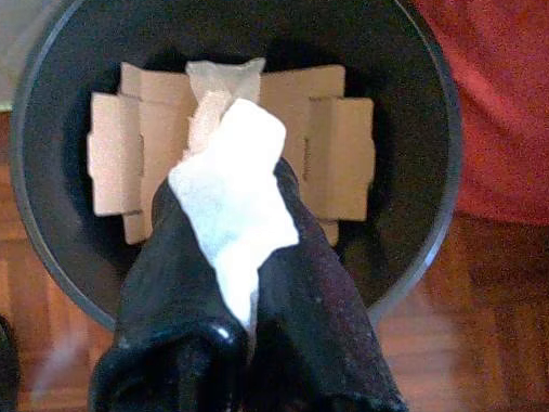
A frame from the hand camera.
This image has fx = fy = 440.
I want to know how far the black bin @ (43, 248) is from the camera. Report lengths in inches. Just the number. 10.9
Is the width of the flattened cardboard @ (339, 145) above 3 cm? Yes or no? yes
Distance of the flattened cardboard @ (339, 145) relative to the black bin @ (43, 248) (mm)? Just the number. 236
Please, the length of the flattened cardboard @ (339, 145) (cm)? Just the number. 9.7
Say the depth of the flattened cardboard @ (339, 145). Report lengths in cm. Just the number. 35.0
